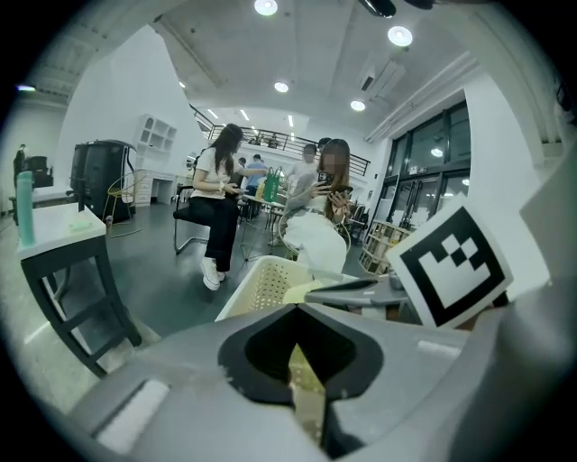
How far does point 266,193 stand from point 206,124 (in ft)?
22.482

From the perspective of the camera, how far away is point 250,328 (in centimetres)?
6.9

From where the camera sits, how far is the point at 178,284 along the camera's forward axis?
0.804 metres

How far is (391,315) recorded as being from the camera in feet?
0.291

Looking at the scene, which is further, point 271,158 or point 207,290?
point 271,158

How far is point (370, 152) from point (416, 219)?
13.433 ft

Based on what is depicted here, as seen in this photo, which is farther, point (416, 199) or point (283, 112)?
point (283, 112)

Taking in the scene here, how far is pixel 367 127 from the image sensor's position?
436.4 centimetres

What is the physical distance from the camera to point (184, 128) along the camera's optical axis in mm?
2521

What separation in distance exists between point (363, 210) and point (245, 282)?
17.516ft

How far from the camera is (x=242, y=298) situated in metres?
0.149

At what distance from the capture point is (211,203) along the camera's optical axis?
95.8cm

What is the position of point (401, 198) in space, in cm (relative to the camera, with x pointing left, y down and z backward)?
(-322.2, -112.5, -334.2)

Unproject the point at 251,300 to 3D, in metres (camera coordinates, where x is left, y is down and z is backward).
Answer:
(0.063, 0.099, -0.195)

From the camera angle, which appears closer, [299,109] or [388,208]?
[388,208]

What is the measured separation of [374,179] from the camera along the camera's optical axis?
4.512 meters

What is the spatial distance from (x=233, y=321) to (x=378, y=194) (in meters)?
5.535

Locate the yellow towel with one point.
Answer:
(306, 393)
